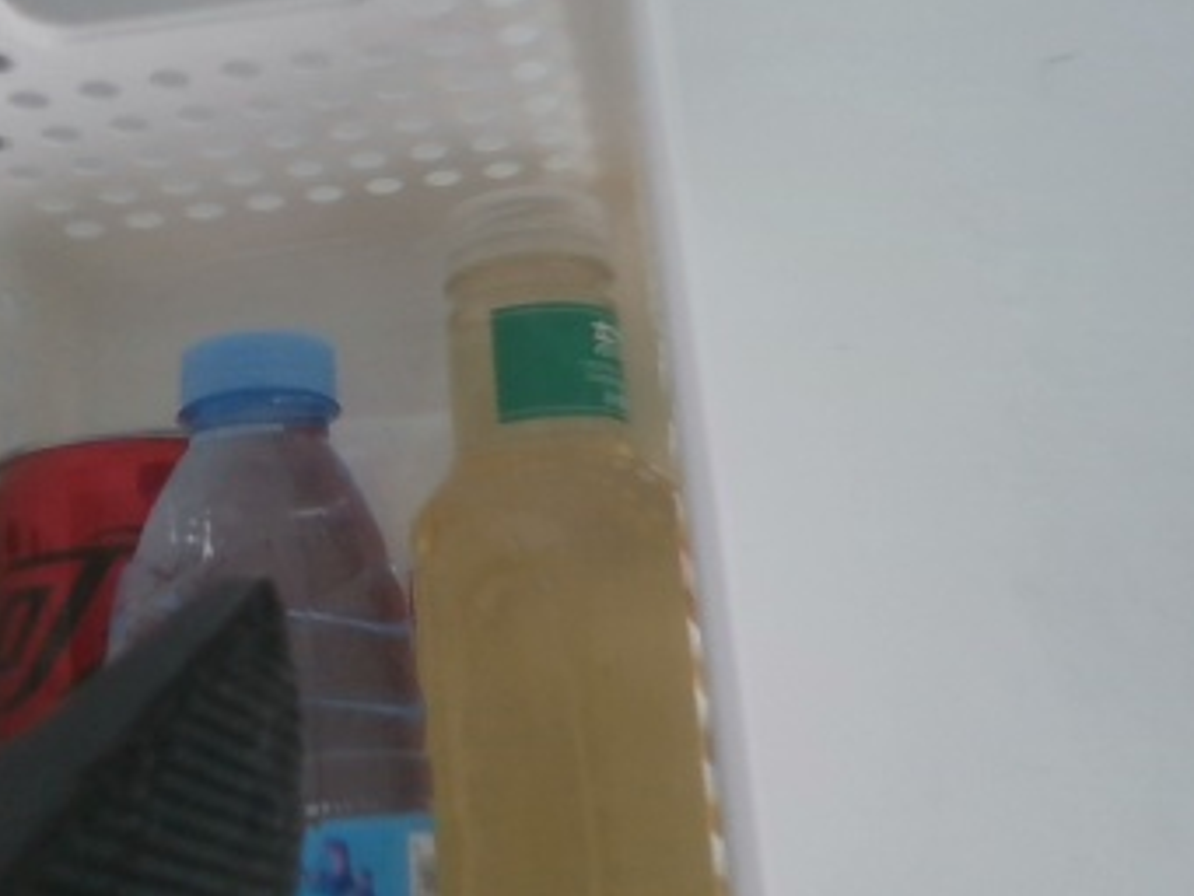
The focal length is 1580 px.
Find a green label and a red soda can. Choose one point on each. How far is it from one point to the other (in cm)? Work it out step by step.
Green label: pixel (561, 362), depth ≈ 34.2 cm
Red soda can: pixel (64, 589), depth ≈ 33.9 cm
Offset in the image plane ≈ 11.6 cm
Depth offset = 34.2 - 33.9 = 0.3 cm
Straight-line distance = √(offset in the image plane² + depth offset²) = √(11.6² + 0.3²) = 11.6 cm
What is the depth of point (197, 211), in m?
0.403
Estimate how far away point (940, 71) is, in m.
0.445
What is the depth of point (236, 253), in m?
0.418
